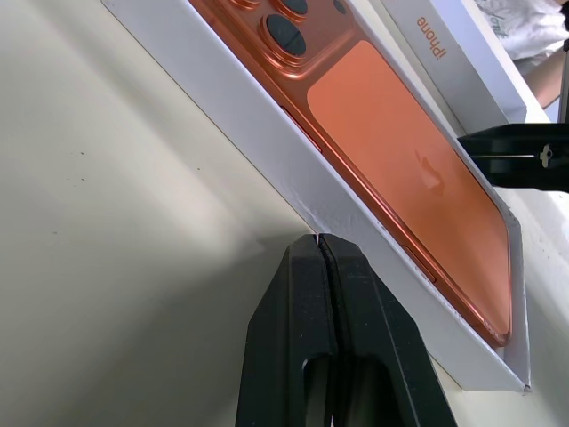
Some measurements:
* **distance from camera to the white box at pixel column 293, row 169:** 3.9 inches
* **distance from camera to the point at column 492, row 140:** 7.2 inches
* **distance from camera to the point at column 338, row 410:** 2.5 inches
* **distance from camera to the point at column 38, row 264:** 2.6 inches
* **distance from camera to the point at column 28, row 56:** 3.1 inches
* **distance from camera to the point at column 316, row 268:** 2.9 inches
